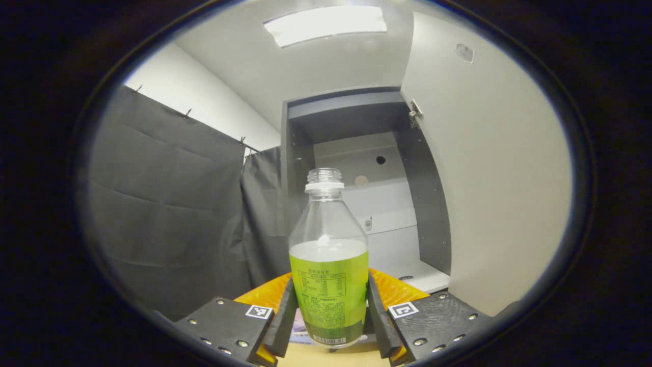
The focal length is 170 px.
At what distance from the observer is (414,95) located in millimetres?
318

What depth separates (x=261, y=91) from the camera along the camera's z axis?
78.96 inches

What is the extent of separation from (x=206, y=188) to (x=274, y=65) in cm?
195.3

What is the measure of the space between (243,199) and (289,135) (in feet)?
3.082

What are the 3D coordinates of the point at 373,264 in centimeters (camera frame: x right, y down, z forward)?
(18.9, 35.4, 55.2)

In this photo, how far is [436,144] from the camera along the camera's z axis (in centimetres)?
30.7

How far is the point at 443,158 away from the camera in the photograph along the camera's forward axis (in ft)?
0.947

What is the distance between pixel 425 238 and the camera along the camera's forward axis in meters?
0.470

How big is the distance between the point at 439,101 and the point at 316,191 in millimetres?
336

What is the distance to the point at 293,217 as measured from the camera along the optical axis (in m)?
0.360

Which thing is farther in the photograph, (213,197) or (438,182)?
(213,197)

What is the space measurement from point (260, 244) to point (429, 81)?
4.061 feet

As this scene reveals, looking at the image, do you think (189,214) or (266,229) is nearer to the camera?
(189,214)

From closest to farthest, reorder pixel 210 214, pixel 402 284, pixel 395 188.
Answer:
pixel 402 284 → pixel 395 188 → pixel 210 214

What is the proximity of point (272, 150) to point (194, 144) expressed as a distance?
0.697m

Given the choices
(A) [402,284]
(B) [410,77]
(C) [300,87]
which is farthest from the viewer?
(C) [300,87]

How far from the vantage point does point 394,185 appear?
24.18 inches

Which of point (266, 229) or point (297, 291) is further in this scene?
point (266, 229)

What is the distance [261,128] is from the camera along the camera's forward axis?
2.451m

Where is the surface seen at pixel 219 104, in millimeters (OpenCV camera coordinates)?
(-1395, -1210, 1547)

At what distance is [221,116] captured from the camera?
1575 millimetres

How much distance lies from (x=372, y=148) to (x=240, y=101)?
2.438 metres

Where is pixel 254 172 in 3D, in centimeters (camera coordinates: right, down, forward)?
(-60.2, -12.9, 128.2)
